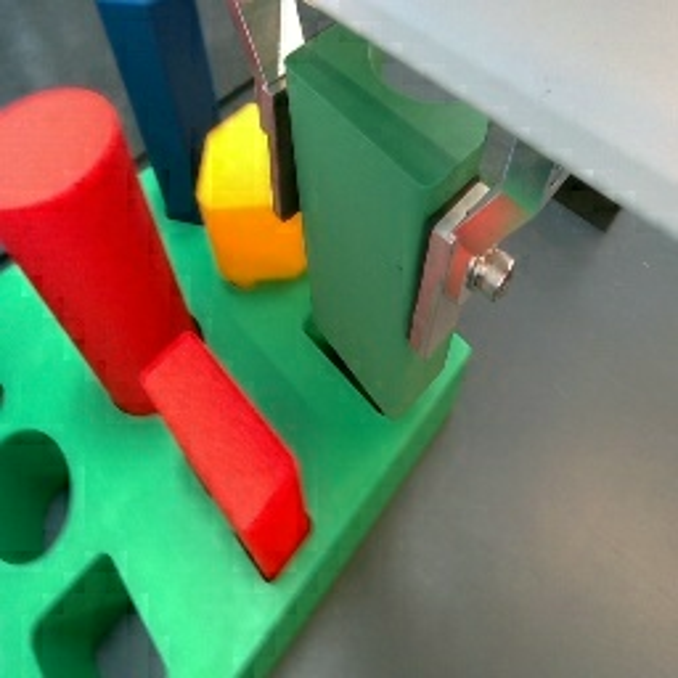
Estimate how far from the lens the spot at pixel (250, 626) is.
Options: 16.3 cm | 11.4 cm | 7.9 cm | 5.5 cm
16.3 cm
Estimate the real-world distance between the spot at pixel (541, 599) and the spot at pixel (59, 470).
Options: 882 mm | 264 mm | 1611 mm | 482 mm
264 mm
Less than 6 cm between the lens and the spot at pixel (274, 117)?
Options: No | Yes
No
